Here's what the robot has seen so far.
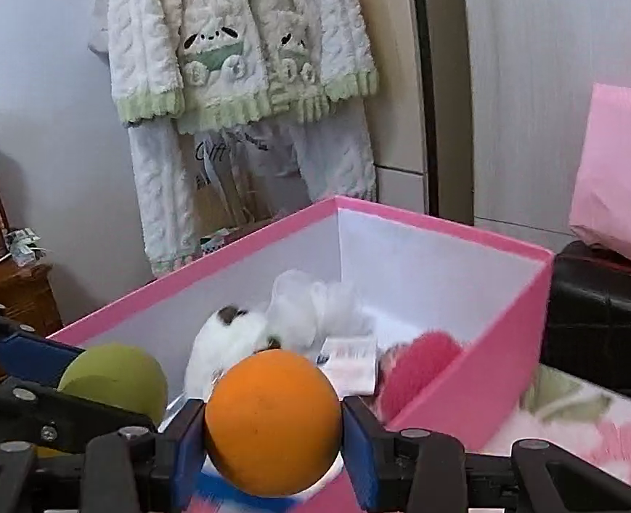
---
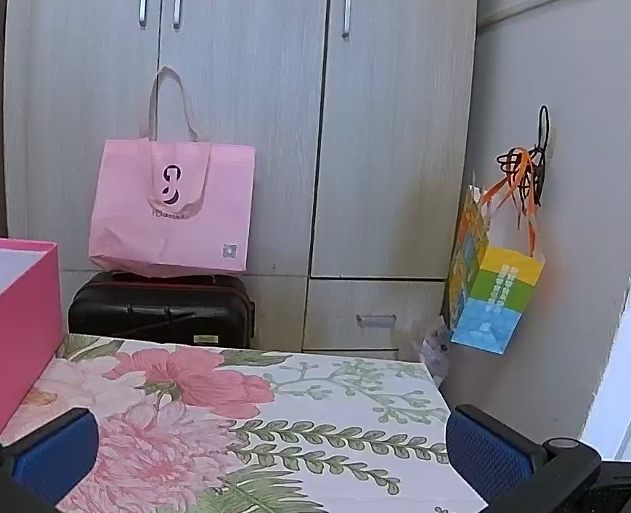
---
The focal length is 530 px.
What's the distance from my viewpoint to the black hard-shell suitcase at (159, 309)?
38.2in

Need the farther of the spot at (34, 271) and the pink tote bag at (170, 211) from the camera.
The pink tote bag at (170, 211)

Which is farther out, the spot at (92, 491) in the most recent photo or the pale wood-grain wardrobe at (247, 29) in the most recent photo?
The pale wood-grain wardrobe at (247, 29) in the most recent photo

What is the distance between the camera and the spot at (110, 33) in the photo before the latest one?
34.1in

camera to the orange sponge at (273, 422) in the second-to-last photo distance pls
4.9in

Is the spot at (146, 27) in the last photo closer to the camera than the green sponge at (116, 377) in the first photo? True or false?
False

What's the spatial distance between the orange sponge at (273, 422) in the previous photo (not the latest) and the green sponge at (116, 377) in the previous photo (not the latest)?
2.7in

